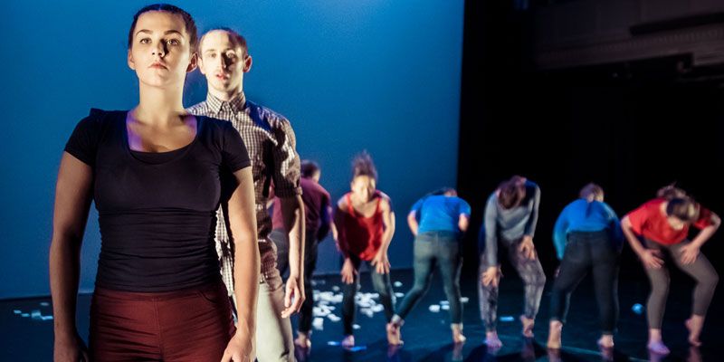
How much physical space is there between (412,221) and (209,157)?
3745 millimetres

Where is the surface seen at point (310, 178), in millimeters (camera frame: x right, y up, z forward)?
(-385, 17, 4969)

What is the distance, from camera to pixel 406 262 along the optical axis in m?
9.01

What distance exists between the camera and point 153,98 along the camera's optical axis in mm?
1344

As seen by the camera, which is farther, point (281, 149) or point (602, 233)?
point (602, 233)

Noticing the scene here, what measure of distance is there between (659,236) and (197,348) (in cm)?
418

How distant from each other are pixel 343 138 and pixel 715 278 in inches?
179

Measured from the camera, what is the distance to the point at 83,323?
5.46 metres

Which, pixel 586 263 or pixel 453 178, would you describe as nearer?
pixel 586 263

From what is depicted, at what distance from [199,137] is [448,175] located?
8.00m

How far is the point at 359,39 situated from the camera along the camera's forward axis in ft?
27.0

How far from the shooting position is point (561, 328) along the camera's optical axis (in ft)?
17.1

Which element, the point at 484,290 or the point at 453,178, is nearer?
the point at 484,290

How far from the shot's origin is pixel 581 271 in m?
4.52

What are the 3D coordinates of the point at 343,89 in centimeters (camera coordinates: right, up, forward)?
(-23, 113, 812)

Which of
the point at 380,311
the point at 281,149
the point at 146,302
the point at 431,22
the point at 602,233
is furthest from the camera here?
the point at 431,22

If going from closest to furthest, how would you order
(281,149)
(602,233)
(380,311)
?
(281,149), (602,233), (380,311)

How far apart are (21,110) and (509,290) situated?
18.2 ft

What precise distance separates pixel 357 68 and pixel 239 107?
6.29 metres

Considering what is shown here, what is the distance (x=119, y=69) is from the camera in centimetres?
653

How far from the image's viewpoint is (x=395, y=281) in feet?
26.5

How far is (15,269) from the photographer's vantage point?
620cm

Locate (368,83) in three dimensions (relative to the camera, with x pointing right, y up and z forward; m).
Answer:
(0.09, 1.23, 8.34)
